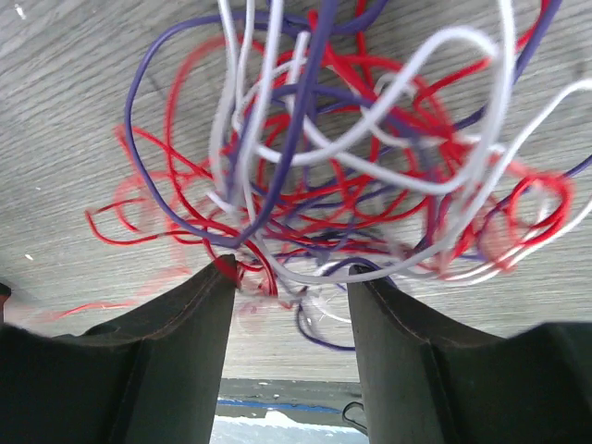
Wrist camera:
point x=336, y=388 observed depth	30.1 centimeters.
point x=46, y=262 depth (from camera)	23.3 centimeters.
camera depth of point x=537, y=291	16.4 centimeters.
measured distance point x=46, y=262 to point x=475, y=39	26.3 centimeters.
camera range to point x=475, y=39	9.3 centimeters.
